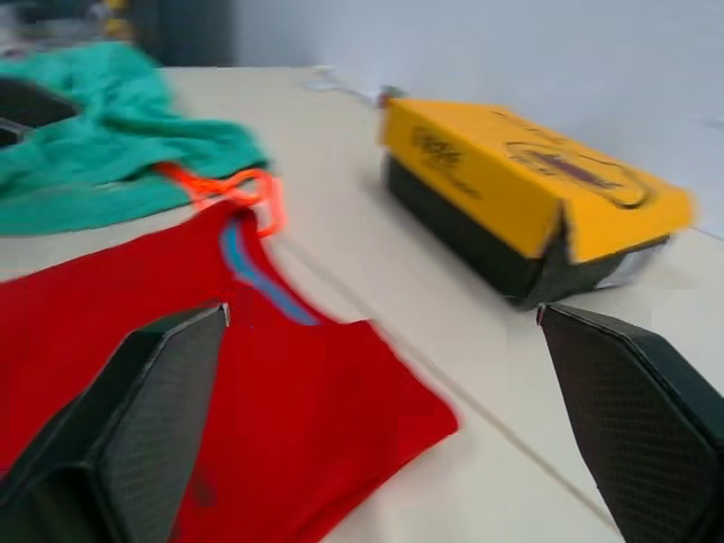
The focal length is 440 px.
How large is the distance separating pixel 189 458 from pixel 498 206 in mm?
266

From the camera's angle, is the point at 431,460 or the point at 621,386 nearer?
the point at 621,386

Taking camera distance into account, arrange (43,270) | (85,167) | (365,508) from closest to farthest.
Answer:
(365,508) < (43,270) < (85,167)

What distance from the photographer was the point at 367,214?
384 millimetres

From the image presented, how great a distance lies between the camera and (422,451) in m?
0.194

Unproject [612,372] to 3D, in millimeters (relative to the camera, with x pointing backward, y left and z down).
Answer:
(-73, -42, 17)

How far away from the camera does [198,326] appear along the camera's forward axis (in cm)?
8.4

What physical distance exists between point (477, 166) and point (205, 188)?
220 millimetres

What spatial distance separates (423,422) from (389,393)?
2.2 cm

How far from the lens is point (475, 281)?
0.320m

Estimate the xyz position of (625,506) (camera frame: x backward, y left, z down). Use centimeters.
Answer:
(-7.0, -4.2, 3.8)

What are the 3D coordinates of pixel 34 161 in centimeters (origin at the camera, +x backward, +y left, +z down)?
(-33.3, 25.0, -8.2)

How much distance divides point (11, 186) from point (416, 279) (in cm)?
29.6

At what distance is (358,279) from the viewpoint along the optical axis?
0.982ft

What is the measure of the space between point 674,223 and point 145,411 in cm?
37.4

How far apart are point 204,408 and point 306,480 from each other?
106 mm

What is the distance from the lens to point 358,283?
0.969 ft

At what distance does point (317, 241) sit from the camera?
1.095 ft

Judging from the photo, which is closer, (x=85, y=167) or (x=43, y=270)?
(x=43, y=270)

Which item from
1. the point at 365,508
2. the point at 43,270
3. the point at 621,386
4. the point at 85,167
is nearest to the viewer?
the point at 621,386

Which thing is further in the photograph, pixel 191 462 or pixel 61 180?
pixel 61 180

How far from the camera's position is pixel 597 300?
0.323 metres

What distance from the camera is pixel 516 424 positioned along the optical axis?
214 mm
